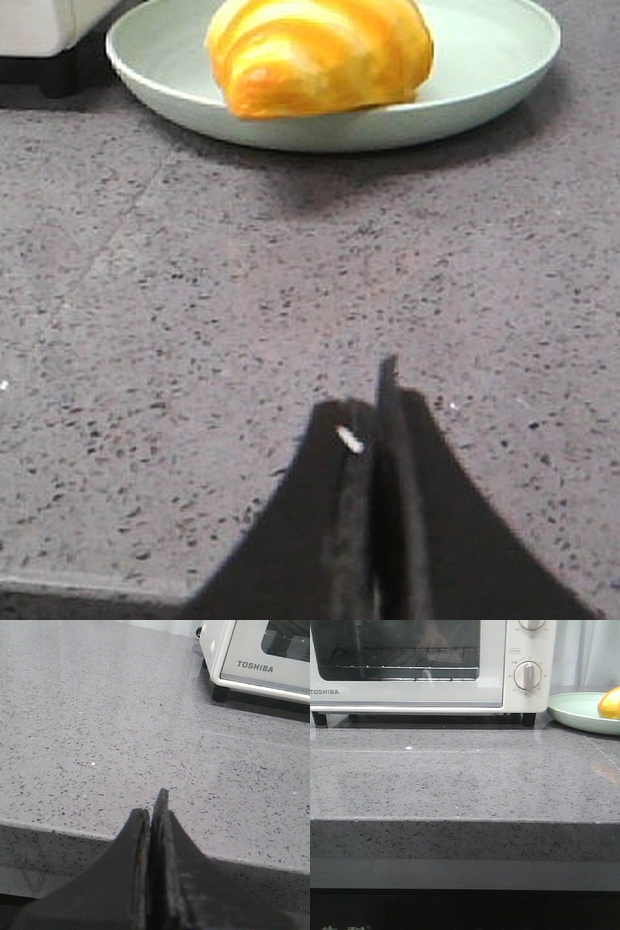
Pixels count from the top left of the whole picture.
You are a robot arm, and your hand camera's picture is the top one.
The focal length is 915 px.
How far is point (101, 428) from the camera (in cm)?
22.2
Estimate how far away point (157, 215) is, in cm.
31.5
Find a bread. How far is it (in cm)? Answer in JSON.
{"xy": [319, 40], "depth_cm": 29.7}
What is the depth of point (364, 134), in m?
0.330
